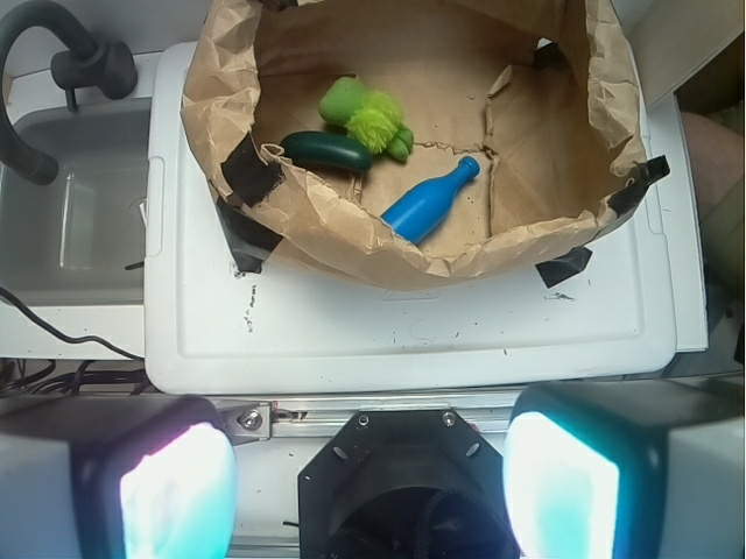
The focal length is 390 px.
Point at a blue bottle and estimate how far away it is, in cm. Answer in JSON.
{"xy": [427, 202], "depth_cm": 27.1}
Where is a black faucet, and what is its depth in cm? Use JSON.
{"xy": [70, 70], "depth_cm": 29.2}
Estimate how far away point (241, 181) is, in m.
0.181
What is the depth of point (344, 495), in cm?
24.5
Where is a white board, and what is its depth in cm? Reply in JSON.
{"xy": [407, 327], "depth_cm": 28.4}
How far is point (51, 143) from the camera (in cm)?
34.2
